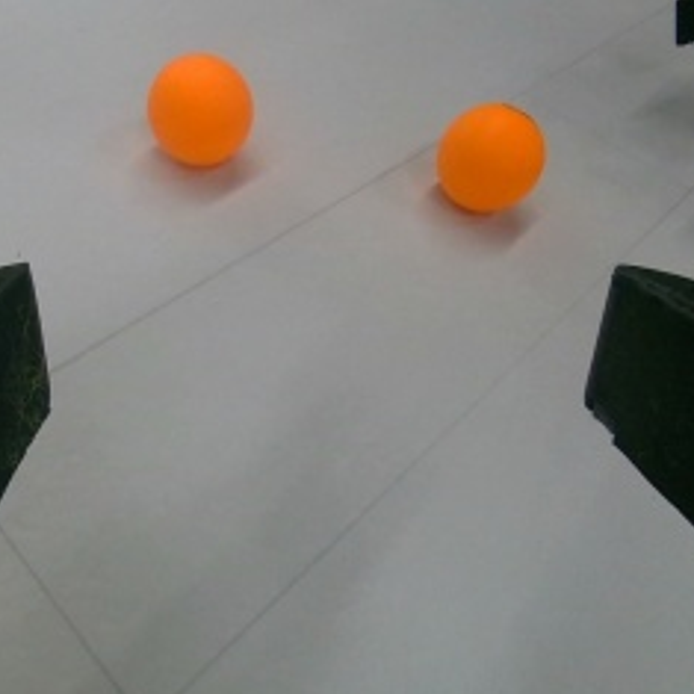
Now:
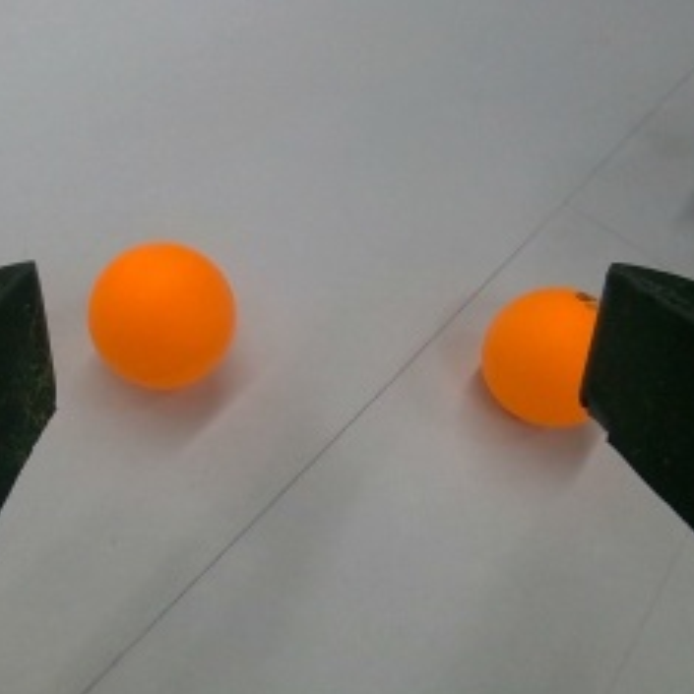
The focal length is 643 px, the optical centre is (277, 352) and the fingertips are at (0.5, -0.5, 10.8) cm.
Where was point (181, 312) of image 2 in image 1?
[214, 107]
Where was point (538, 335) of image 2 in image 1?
[479, 134]
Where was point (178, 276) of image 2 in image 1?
[213, 75]
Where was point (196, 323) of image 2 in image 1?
[224, 116]
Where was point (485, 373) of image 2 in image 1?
[441, 177]
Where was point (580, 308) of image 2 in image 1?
[511, 113]
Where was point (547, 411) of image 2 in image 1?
[488, 195]
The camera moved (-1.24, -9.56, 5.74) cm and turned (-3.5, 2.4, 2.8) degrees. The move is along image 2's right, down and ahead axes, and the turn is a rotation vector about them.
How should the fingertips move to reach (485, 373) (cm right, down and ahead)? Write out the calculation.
In image 1: (441, 177)
Lens distortion: small
Without the rotation = (441, 177) rotated by (3.5, -2.4, -2.8) degrees = (406, 129)
Shift in y = 129 - 373 = -244 px
Pixels from centre = 129 - 352 = -223 px
Depth = (focal length · move down - pixels from centre · move ahead) / shift = (643 · (-9.56) - (-223) · 5.74) / (-244) = (-6147.08 - (-1280.02)) / (-244) = -4867.06 / (-244) = 19.9 cm
Right of the camera = (x - centre x) · depth / focal length = (485 - 277) · 19.9 / 643 = 6.4 cm
Down from the camera = (y - centre y) · depth / focal length = (373 - 352) · 19.9 / 643 = 0.6 cm
Offset = (right, down, depth) - fingertips = (6.4, 0.6, 19.9) - (0.5, -0.5, 10.8) = (5.9, 1.1, 9.1) cm
Between the fingers? no
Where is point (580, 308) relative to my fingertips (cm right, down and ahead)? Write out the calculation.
In image 1: (511, 113)
Lens distortion: small
Without the rotation = (511, 113) rotated by (3.5, -2.4, -2.8) degrees = (473, 60)
Shift in y = 60 - 308 = -248 px
Pixels from centre = 60 - 352 = -292 px
Depth = (focal length · move down - pixels from centre · move ahead) / shift = (643 · (-9.56) - (-292) · 5.74) / (-248) = (-6147.08 - (-1676.08)) / (-248) = -4471 / (-248) = 18.0 cm
Right of the camera = (x - centre x) · depth / focal length = (580 - 277) · 18.0 / 643 = 8.5 cm
Down from the camera = (y - centre y) · depth / focal length = (308 - 352) · 18.0 / 643 = -1.2 cm
Offset = (right, down, depth) - fingertips = (8.5, -1.2, 18.0) - (0.5, -0.5, 10.8) = (8.0, -0.7, 7.2) cm
Between the fingers? no
